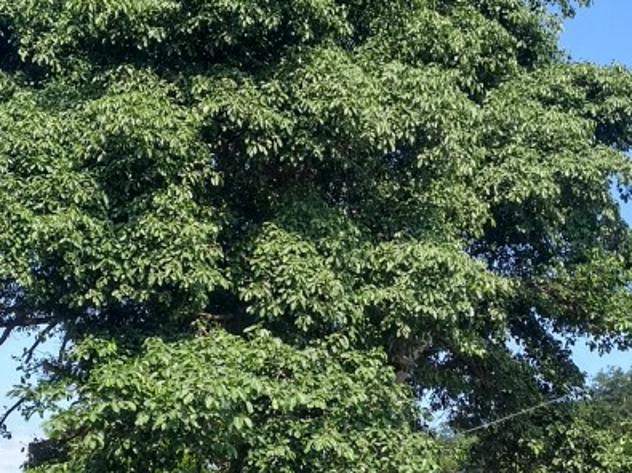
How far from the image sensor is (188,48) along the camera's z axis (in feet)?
61.3

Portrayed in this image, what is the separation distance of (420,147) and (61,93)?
5413 millimetres

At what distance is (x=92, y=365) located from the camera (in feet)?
55.9

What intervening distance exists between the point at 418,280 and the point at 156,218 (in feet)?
12.1

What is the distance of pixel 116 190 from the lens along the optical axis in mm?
17581

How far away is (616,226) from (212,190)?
7566 millimetres

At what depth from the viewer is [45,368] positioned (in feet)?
59.3

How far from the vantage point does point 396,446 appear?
16.7m

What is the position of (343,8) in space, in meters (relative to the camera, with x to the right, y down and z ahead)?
(0.40, -3.36, 18.74)

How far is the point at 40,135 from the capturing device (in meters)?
17.6

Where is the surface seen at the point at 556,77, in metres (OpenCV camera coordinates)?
(4.05, -2.67, 21.46)

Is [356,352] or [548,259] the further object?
[548,259]

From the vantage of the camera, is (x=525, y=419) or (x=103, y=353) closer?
(x=103, y=353)

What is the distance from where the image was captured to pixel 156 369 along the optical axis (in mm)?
15841

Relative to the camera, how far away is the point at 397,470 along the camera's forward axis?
16.8 metres

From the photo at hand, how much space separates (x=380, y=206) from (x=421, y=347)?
260cm

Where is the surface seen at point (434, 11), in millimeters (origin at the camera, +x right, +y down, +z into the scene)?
(1871, -3550, 20155)

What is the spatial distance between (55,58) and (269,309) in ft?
17.9

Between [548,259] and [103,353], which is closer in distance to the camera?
[103,353]

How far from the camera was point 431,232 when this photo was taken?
17.8 meters

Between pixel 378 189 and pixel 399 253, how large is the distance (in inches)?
58.7
